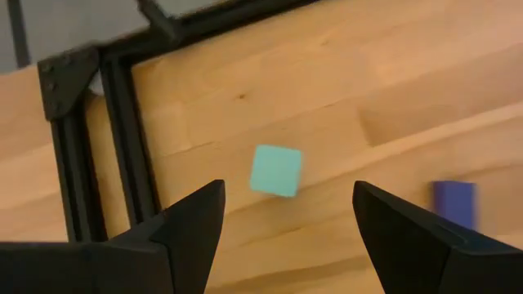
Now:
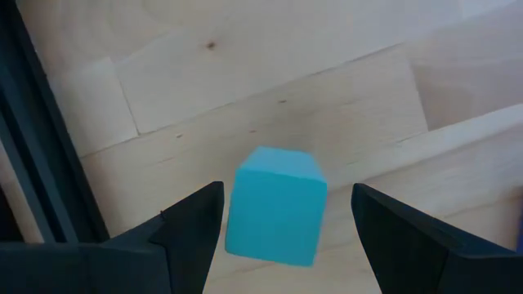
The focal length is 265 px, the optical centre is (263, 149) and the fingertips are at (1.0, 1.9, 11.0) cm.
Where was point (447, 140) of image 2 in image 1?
[381, 153]
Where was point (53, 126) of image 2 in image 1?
[141, 139]
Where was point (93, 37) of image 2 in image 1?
[173, 91]
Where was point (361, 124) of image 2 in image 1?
[328, 142]
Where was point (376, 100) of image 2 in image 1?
[337, 129]
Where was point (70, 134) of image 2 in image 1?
[149, 145]
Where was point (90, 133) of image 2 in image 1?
[162, 145]
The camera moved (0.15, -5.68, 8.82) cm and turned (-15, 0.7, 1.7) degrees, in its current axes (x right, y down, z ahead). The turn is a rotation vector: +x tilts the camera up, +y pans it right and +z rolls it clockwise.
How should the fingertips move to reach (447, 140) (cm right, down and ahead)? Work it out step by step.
Same point in image 1: (381, 153)
Lens distortion: small
Without the rotation = (381, 153) rotated by (15, -0.7, -1.7) degrees = (380, 79)
Shift in x = 380 − 447 = -67 px
Pixels from centre = 380 − 263 = 117 px
Depth = (focal length × move right − pixels from centre × move ahead) / shift = (265 × 0.15 − 117 × 8.82) / (-67) = (39.75 − 1031.94) / (-67) = -992.19 / (-67) = 14.8 cm
Right of the camera = (x − centre x) × depth / focal length = (447 − 263) × 14.8 / 265 = 10.3 cm
Down from the camera = (y − centre y) × depth / focal length = (140 − 149) × 14.8 / 265 = -0.5 cm
From the fingertips = (right, down, depth) − fingertips = (10.3, -0.5, 14.8) − (1.0, 1.9, 11.0) = (9.3, -2.4, 3.8) cm
Between the fingers? no
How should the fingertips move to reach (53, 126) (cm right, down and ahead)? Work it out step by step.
Same point in image 1: (141, 139)
Lens distortion: small
Without the rotation = (141, 139) rotated by (15, -0.7, -1.7) degrees = (130, 71)
Shift in x = 130 − 53 = 77 px
Pixels from centre = 130 − 263 = -133 px
Depth = (focal length × move right − pixels from centre × move ahead) / shift = (265 × 0.15 − (-133) × 8.82) / 77 = (39.75 − (-1173.06)) / 77 = 1212.81 / 77 = 15.8 cm
Right of the camera ≈ -12.8 cm
Down from the camera ≈ -1.3 cm
From the fingertips = (right, down, depth) − fingertips = (-12.8, -1.3, 15.8) − (1.0, 1.9, 11.0) = (-13.8, -3.2, 4.8) cm
Between the fingers? no
